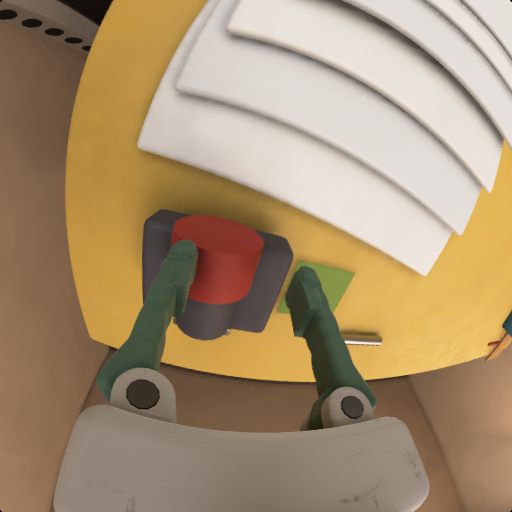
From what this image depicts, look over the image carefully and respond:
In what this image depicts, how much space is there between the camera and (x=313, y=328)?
102mm

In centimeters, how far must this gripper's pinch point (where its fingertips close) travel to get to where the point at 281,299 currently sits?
14.6

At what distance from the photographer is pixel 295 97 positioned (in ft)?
0.468

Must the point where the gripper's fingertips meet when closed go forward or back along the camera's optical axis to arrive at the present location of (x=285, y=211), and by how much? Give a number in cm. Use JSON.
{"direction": "forward", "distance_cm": 8.3}

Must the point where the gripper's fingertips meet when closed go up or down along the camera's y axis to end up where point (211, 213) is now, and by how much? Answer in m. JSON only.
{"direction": "up", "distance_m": 0.055}

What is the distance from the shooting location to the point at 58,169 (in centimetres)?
57.5

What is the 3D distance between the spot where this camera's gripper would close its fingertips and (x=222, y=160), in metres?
0.108

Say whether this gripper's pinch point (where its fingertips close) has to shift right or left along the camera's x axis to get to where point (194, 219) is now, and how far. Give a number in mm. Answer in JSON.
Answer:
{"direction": "left", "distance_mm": 41}

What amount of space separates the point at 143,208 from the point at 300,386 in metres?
1.896

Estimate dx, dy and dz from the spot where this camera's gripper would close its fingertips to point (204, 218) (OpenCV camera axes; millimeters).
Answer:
(-35, -43, 39)

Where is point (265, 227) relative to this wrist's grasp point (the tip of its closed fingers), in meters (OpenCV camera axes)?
(0.017, -0.042, 0.090)

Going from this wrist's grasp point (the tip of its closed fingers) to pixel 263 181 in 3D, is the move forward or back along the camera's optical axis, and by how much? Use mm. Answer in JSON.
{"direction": "forward", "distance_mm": 53}

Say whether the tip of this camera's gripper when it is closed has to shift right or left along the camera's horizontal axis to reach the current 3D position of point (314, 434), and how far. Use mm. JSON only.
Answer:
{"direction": "right", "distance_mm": 21}

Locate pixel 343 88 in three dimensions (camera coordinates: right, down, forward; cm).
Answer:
(7.5, -14.4, 13.7)

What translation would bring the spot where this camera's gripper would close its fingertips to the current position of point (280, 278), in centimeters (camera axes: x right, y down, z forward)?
(2.8, 0.7, 4.9)

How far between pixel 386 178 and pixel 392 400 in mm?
2401

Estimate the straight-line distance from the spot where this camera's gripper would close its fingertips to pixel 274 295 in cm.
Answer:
6.6

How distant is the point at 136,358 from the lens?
55 mm

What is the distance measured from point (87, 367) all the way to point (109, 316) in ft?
4.360

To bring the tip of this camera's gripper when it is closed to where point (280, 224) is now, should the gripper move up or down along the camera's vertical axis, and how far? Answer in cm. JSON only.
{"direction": "up", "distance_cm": 4.5}
